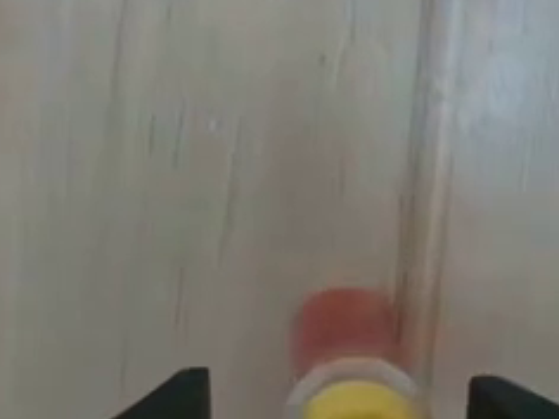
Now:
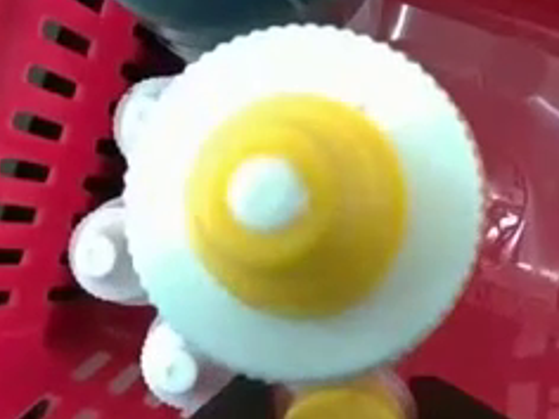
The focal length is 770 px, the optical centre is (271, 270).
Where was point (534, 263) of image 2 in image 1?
out of view
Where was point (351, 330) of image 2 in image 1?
moved
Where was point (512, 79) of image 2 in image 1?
out of view
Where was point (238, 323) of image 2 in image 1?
moved
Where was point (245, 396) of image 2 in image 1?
on the gripper
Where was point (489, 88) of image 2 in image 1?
out of view
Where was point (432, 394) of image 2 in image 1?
on the gripper
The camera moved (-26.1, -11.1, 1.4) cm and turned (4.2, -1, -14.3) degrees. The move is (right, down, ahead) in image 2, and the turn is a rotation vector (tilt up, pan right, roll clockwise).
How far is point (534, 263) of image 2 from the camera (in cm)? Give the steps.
In image 1: out of view, so can't triangulate
Depth ~ 14.9 cm
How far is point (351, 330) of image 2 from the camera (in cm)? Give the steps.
In image 1: it moved, so can't triangulate
Depth ~ 5.6 cm
